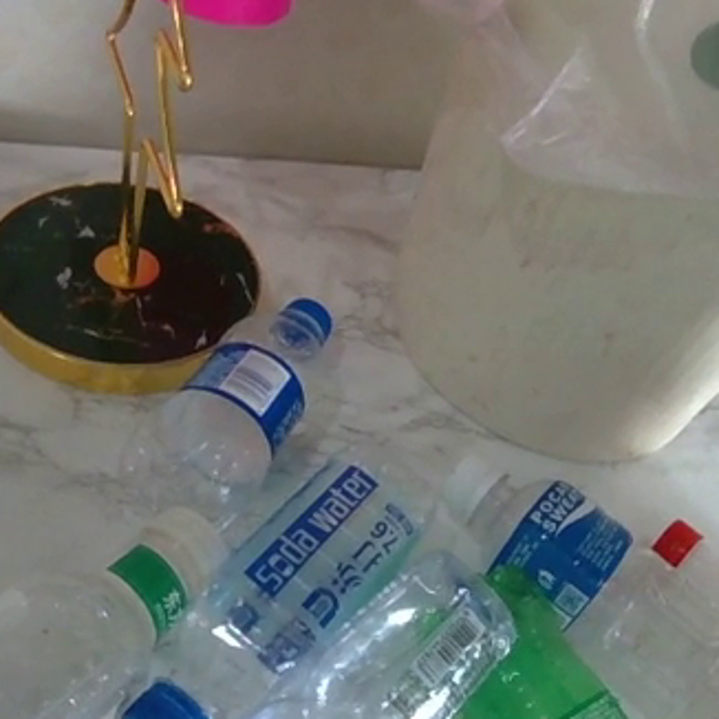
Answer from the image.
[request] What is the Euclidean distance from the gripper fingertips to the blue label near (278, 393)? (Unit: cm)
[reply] 32.8cm
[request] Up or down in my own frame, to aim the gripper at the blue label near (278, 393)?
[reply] down
